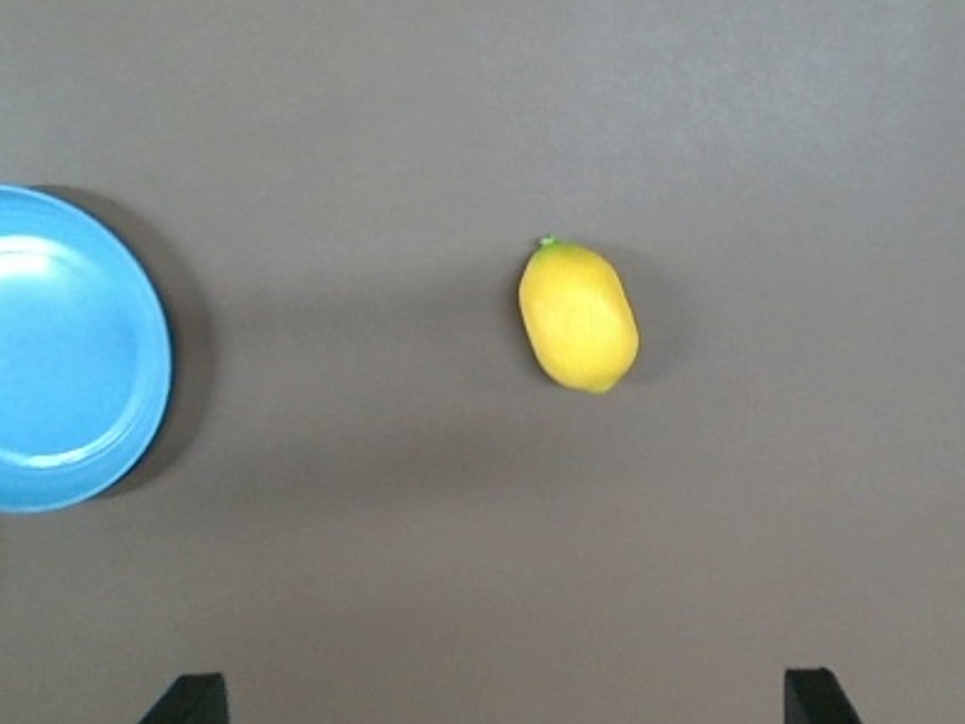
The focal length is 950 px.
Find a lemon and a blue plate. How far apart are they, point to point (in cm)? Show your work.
Lemon: pixel (578, 318), depth ≈ 51.8 cm
Blue plate: pixel (6, 347), depth ≈ 57.8 cm
Difference across the image ≈ 35.3 cm
Depth difference = 57.8 − 51.8 = 6.0 cm
Total distance = √(difference across the image² + depth difference²) = √(35.3² + 6.0²) = 35.8 cm
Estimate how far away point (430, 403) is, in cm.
58.5
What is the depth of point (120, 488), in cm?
60.0
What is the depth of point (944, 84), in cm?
54.2
